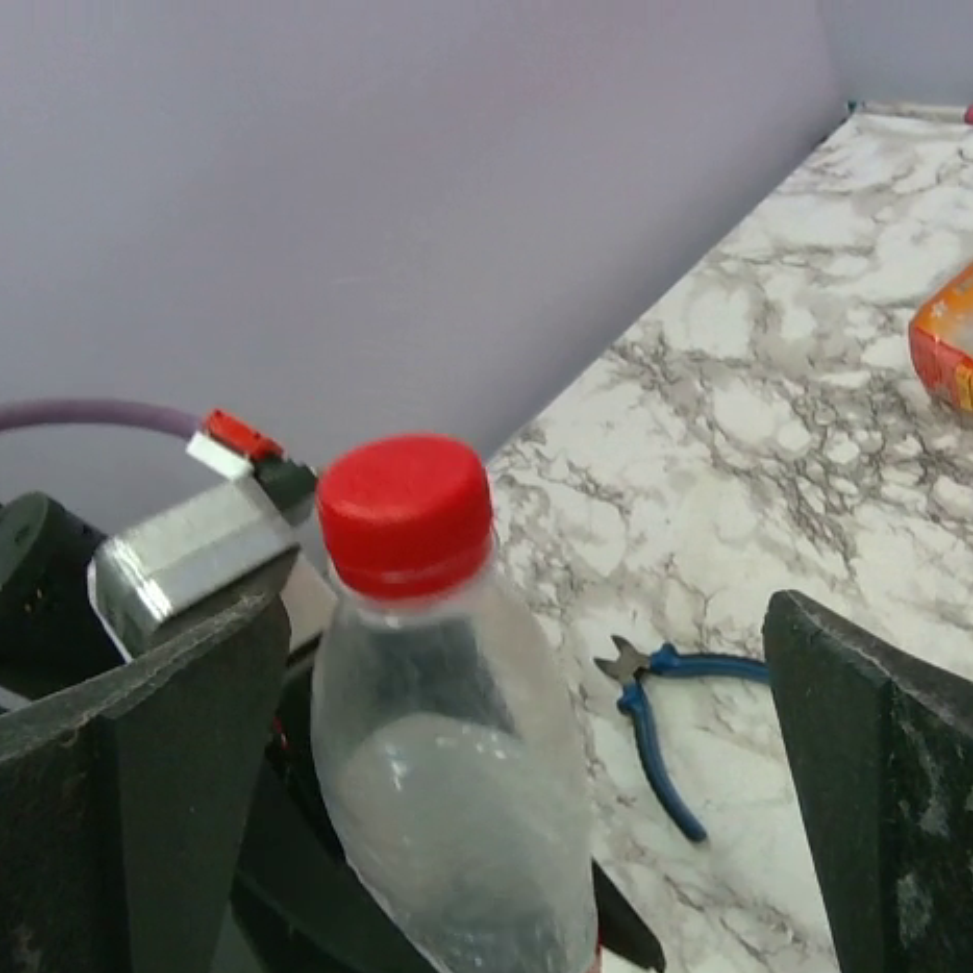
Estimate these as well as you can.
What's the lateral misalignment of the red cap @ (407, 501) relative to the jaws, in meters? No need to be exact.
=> left 0.02
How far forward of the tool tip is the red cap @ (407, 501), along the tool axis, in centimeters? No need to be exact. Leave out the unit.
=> 1
